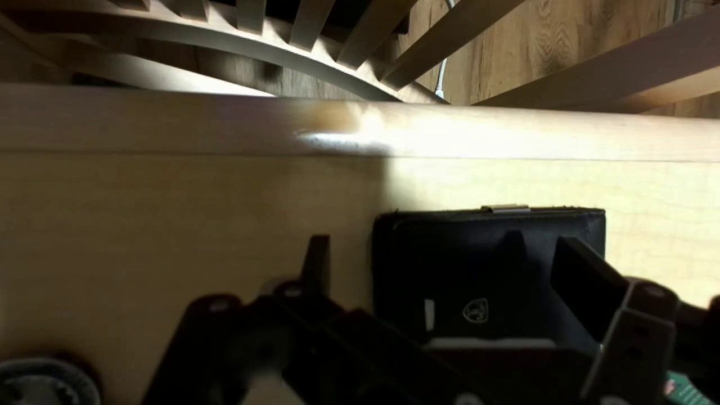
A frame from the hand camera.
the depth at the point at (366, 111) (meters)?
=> 0.181
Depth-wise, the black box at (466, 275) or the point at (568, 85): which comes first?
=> black box at (466, 275)
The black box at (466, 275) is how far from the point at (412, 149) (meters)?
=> 0.061
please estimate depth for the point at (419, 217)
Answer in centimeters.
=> 17.9
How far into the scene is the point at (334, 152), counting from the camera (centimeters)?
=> 17.7
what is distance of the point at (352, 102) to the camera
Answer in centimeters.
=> 18.2
